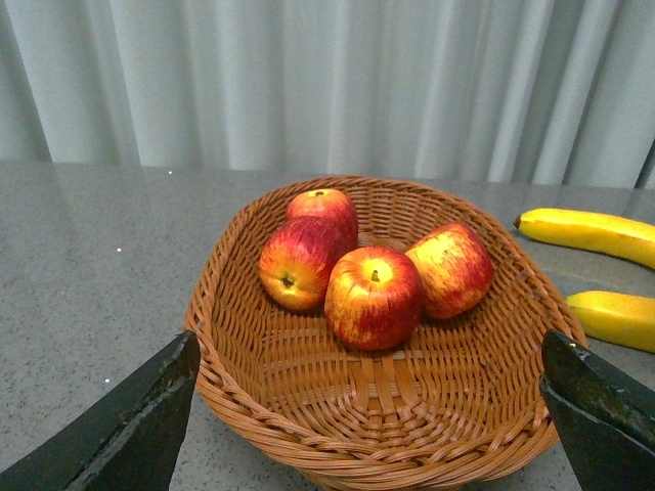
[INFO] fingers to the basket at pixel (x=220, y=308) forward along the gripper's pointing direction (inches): 5
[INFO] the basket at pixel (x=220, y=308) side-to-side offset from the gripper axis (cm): left by 8
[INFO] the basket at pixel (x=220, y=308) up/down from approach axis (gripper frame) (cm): down by 9
